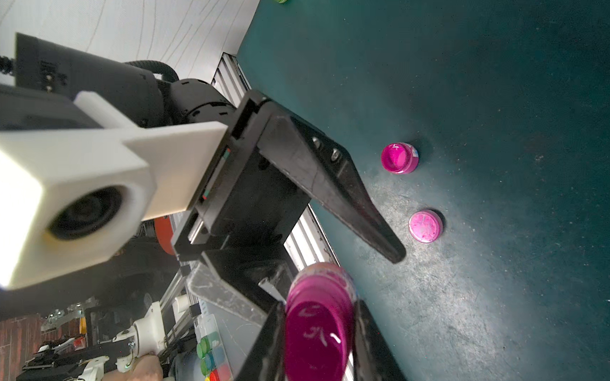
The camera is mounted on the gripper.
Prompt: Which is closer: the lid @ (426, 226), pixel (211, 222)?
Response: pixel (211, 222)

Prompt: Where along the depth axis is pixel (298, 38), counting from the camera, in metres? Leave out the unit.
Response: 0.402

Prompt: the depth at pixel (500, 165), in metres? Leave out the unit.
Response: 0.217

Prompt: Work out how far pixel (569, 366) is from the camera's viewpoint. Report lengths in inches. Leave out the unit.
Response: 7.5

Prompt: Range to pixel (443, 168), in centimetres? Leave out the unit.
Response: 25.1

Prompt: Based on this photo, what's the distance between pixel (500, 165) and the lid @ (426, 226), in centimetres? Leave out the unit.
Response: 8.7

